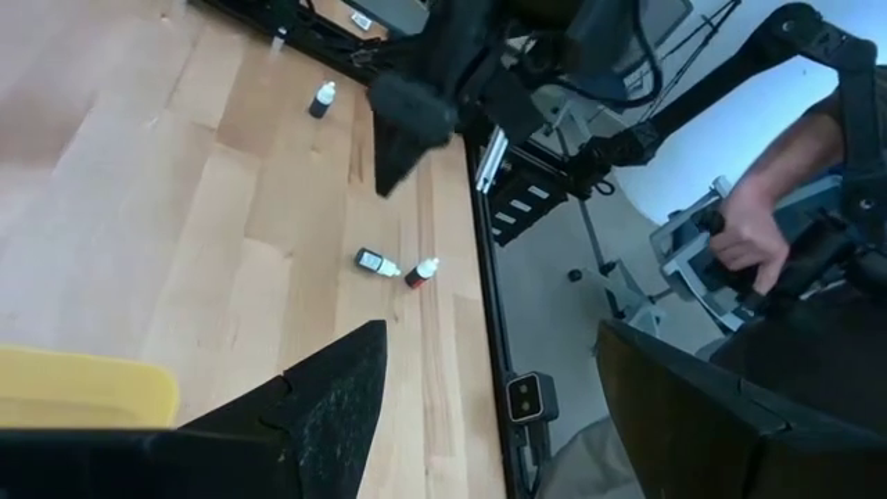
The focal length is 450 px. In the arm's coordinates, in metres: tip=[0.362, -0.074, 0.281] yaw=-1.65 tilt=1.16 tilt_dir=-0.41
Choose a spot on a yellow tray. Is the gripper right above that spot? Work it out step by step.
Yellow tray: at (65, 390)
Where the gripper would land: below the picture
Gap right in the picture ≈ -0.101 m
Gap up in the picture ≈ 0.060 m
Picture right, in the arm's axes = (cos(yaw), sin(yaw)) = (cos(-1.65), sin(-1.65)) = (-0.079, -0.997)
Picture up, in the arm's axes = (-sin(yaw), cos(yaw)) = (0.997, -0.079)
Move = gap right × picture right + gap up × picture up = -0.101 × (-0.079, -0.997) + 0.060 × (0.997, -0.079) = (0.068, 0.096) m
Target = tip + move = (0.362, -0.074) + (0.068, 0.096) = (0.430, 0.022) m
Distance to move = √(0.068² + 0.096²) = 0.118 m
Lined up (within 0.02 m)? 0.118 ≥ 0.02, so no
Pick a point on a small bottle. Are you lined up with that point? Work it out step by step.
Small bottle: at (370, 261)
Where the gripper would land: below the picture
Gap right in the picture ≈ 0.081 m
Gap up in the picture ≈ 0.237 m
Picture right, in the arm's axes = (cos(yaw), sin(yaw)) = (cos(-1.65), sin(-1.65)) = (-0.079, -0.997)
Picture up, in the arm's axes = (-sin(yaw), cos(yaw)) = (0.997, -0.079)
Move = gap right × picture right + gap up × picture up = 0.081 × (-0.079, -0.997) + 0.237 × (0.997, -0.079) = (0.230, -0.099) m
Target = tip + move = (0.362, -0.074) + (0.230, -0.099) = (0.592, -0.173) m
Distance to move = √(0.230² + (-0.099)²) = 0.250 m
Lined up (within 0.02 m)? 0.250 ≥ 0.02, so no
